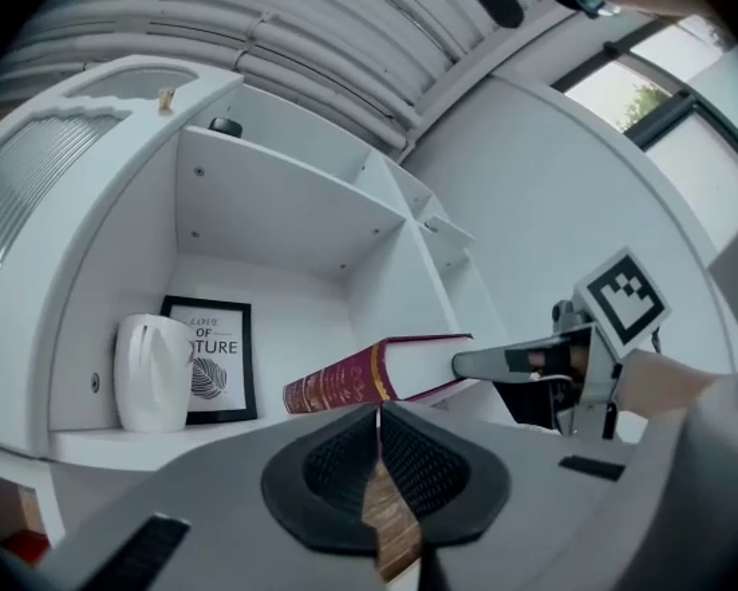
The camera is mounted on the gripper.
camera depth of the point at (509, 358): 12.7 cm
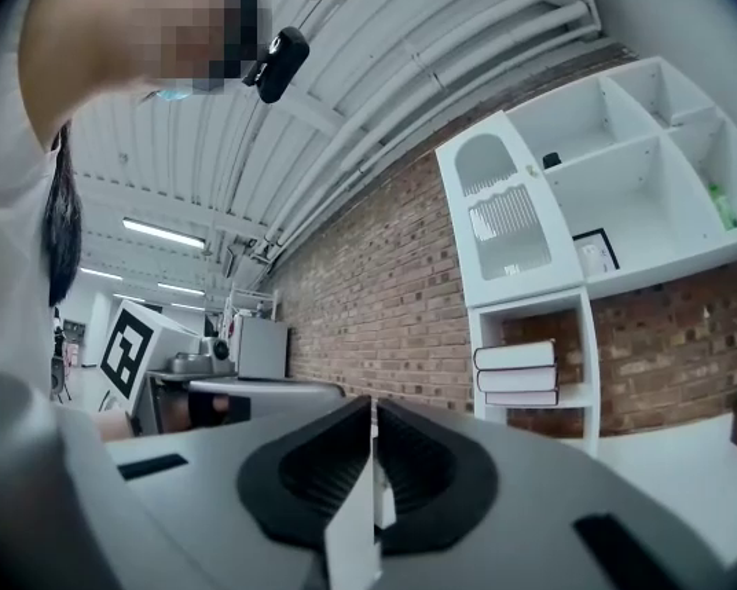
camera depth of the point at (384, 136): 125.1 cm
